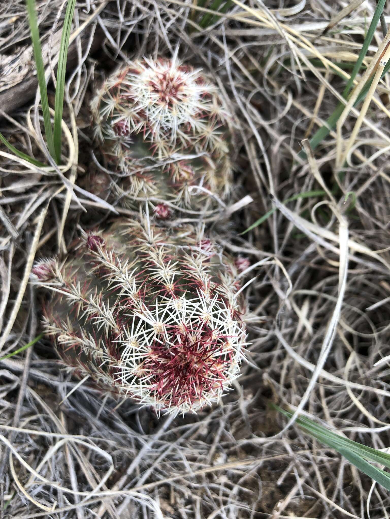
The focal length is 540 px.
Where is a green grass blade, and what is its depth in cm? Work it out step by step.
Pixel: (288, 200)
Opposite edges: (240, 235), (320, 189)
Size in pixels = √((320 - 240)² + (235 - 189)²) = 92 px
Actual size ≈ 2.4 cm
Distance = focal length × actual size / size in pixels = 540 × 2.4 / 92 = 14.1 cm
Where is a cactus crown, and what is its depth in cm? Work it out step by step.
Pixel: (148, 314)
Opposite edges: (40, 263), (239, 364)
Size in pixels = √((239 - 40)² + (364 - 263)²) = 223 px
Actual size ≈ 4.6 cm
Distance = focal length × actual size / size in pixels = 540 × 4.6 / 223 = 11.1 cm
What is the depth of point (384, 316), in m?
0.147
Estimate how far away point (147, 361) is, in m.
0.106
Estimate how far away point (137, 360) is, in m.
0.107
